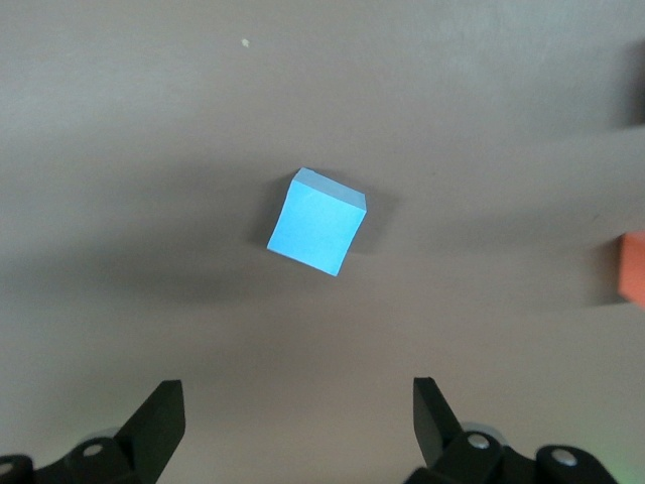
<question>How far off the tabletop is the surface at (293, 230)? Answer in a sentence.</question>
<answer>The surface at (293, 230) is 8.2 cm above the tabletop.</answer>
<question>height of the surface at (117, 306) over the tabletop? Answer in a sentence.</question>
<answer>Relative to the tabletop, the height of the surface at (117, 306) is 0.0 cm.</answer>
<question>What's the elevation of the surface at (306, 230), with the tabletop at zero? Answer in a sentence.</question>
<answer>Relative to the tabletop, the height of the surface at (306, 230) is 8.2 cm.</answer>
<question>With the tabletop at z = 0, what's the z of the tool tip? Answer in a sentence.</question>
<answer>The fingertips are 21.9 cm off the tabletop.</answer>
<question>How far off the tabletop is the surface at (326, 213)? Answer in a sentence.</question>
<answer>Relative to the tabletop, the height of the surface at (326, 213) is 8.2 cm.</answer>
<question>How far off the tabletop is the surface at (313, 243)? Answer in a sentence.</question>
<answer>Relative to the tabletop, the height of the surface at (313, 243) is 8.2 cm.</answer>
